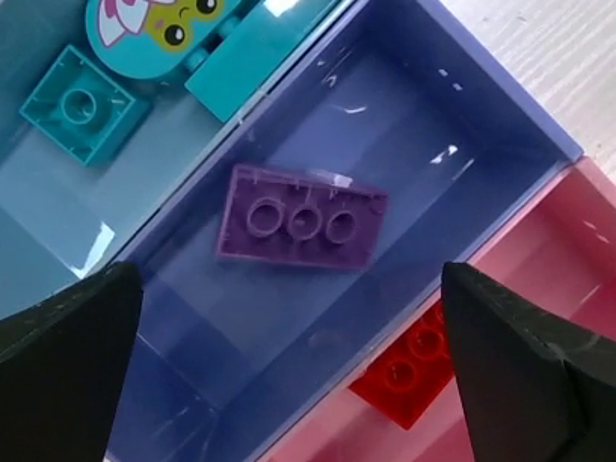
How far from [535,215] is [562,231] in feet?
0.041

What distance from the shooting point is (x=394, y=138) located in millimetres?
232

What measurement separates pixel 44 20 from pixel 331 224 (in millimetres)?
119

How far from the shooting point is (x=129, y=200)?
24.0 cm

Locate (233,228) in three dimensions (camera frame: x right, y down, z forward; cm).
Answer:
(-2.7, -0.1, 21.6)

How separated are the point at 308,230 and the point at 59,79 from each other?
10.7 cm

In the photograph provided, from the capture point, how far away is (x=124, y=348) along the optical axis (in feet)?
0.461

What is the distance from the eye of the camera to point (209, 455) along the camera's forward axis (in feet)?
0.715

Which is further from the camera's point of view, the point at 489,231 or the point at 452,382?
the point at 452,382

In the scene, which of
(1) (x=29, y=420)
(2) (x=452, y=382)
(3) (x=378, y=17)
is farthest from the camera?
(2) (x=452, y=382)

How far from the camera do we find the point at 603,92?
0.228 meters

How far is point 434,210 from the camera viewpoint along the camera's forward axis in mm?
232

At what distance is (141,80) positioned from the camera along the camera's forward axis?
22.1cm

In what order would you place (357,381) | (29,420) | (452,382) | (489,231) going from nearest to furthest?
(29,420) → (489,231) → (357,381) → (452,382)

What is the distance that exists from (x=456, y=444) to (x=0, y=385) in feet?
0.646

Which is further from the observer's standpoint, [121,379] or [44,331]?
[121,379]

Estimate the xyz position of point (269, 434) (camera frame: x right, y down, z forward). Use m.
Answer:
(-0.012, 0.063, 0.186)

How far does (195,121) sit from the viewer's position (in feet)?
0.767

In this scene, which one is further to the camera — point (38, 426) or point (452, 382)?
point (452, 382)

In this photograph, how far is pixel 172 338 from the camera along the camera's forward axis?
0.822 ft

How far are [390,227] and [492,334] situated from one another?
0.133 meters

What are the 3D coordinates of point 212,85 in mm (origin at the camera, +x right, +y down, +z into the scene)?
(-33, -50, 200)

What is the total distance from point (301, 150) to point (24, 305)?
11.5 centimetres
